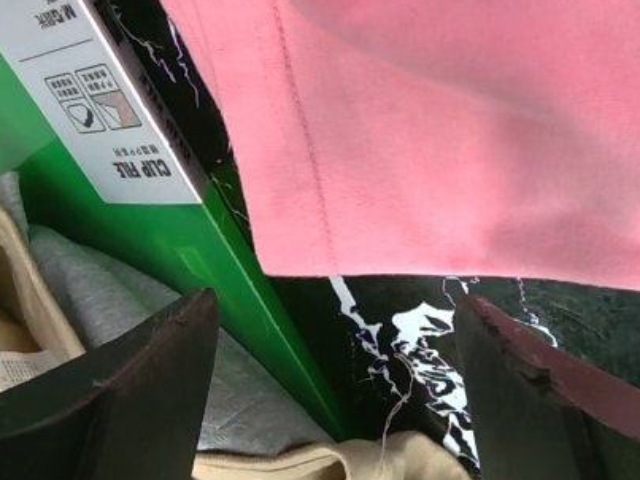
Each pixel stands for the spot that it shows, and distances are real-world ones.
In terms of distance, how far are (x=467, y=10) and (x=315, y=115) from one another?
0.05 metres

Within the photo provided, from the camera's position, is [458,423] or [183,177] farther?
[458,423]

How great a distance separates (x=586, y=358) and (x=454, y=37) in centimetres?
10.2

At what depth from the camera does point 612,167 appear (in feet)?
0.40

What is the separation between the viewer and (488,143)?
0.442 ft

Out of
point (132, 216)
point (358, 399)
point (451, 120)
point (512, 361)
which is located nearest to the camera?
point (512, 361)

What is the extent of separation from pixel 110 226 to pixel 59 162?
2.7 centimetres

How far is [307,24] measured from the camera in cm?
13.2

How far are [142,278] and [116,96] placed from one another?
0.08m

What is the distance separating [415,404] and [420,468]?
2.7 cm

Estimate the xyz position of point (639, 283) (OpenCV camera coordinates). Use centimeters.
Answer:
(7.2, 1.0, 13.7)

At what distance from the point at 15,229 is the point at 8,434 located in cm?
16.3

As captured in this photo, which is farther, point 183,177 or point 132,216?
point 132,216

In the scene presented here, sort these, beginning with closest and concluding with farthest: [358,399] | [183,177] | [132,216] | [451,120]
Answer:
[451,120] → [183,177] → [132,216] → [358,399]

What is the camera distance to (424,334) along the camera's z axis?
7.76 inches

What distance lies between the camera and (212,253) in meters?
0.20

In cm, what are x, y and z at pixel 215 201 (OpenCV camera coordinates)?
(-3.1, -1.2, 18.6)

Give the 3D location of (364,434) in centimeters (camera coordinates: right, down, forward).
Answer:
(1.8, 7.8, 24.9)

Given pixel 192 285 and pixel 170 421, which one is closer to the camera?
pixel 170 421

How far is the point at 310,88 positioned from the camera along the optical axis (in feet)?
0.47

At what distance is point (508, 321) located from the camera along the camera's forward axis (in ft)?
0.40

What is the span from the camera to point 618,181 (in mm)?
123

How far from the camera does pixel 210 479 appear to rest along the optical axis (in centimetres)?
21.1
